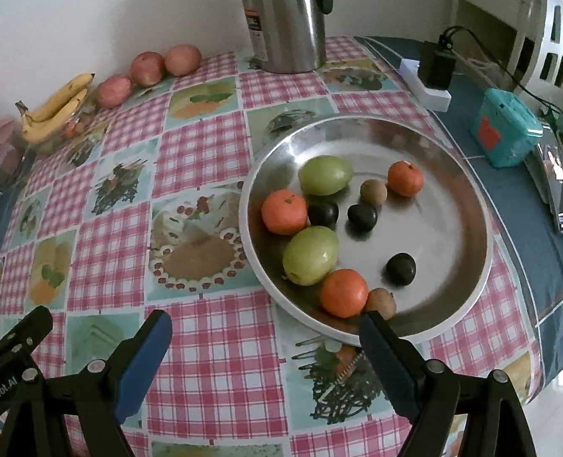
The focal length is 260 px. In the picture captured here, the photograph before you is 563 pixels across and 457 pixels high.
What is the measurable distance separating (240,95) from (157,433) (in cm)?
43.4

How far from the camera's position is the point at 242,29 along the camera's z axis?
417mm

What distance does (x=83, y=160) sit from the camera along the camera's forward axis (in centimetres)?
34.3

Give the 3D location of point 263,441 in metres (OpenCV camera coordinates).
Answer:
(-0.010, 0.162, 0.147)

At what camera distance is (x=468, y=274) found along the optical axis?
180 millimetres

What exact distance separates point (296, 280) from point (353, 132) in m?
0.18

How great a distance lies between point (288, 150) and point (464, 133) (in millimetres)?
267

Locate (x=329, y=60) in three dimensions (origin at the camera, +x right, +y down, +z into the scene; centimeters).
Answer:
(9.2, -30.5, 39.2)

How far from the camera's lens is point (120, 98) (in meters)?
0.40

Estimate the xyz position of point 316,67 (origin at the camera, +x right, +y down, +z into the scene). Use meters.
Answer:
(0.064, -0.275, 0.377)

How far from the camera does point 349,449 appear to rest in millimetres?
136

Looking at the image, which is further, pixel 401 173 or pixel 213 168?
pixel 213 168

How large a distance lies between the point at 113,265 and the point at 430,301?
320 millimetres

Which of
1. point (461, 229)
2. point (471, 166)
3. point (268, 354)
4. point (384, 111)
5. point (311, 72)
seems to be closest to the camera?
point (268, 354)

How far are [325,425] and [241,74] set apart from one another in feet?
1.62

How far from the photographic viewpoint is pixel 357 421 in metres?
0.15

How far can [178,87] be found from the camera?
0.40m

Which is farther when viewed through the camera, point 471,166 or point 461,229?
point 471,166

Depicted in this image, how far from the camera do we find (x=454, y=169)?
0.22 metres

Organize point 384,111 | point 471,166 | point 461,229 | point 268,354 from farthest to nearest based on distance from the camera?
point 384,111
point 471,166
point 461,229
point 268,354

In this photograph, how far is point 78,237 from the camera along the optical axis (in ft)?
0.88

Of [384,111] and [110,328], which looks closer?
[110,328]

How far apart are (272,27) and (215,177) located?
260mm
